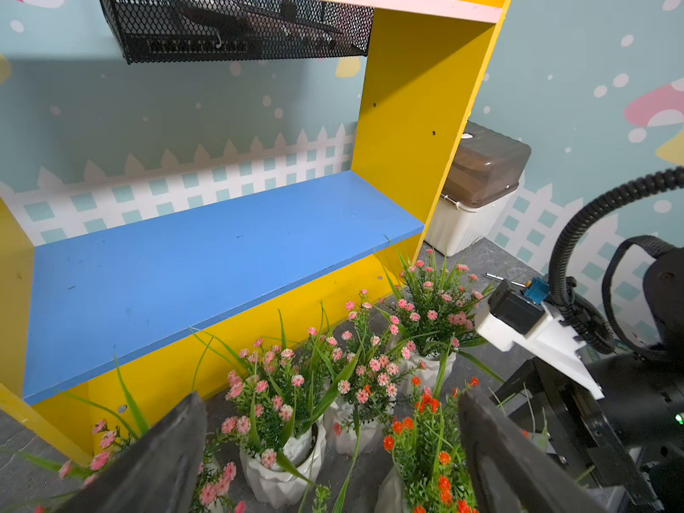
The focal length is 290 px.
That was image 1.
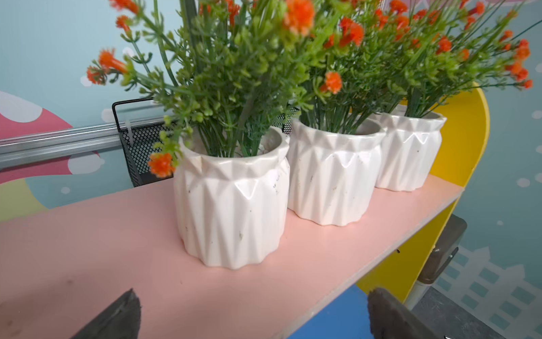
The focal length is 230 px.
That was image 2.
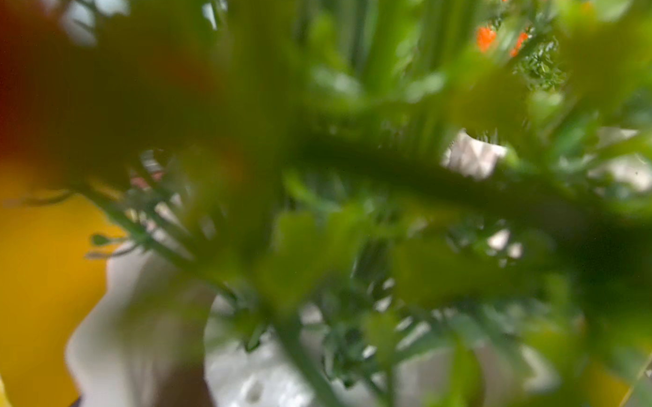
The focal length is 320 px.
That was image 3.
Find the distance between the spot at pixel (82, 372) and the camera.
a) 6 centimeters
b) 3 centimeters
a)
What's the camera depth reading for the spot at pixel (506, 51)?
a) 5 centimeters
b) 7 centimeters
a)
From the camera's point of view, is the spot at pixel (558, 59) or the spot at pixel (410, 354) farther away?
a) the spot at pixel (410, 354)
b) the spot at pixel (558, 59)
a)
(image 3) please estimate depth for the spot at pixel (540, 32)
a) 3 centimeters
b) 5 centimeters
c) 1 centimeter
b)
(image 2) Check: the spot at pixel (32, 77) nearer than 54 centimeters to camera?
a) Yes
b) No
a)
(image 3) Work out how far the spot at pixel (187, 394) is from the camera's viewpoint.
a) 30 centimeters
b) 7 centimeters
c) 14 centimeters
b)
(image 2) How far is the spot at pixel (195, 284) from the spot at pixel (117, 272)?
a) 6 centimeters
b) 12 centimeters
a)
